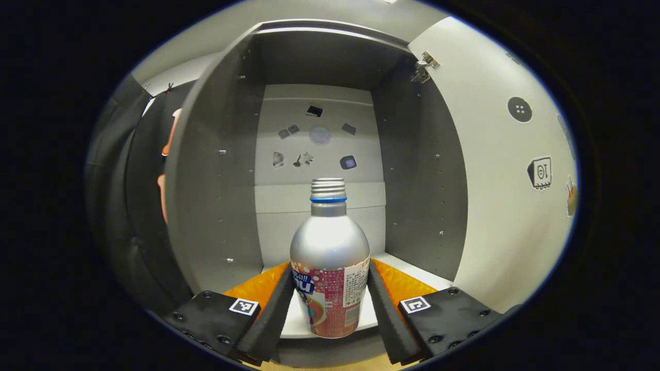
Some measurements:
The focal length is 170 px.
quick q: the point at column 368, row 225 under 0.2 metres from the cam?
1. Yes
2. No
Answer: 2
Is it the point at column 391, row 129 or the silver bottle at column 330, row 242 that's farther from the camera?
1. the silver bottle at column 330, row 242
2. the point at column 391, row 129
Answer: 2
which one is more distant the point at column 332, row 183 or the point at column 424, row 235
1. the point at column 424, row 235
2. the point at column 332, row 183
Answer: 1
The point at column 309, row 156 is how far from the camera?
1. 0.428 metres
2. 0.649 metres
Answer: 1
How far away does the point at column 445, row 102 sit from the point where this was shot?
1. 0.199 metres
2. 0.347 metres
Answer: 1
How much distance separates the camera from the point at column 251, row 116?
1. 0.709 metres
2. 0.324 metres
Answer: 2
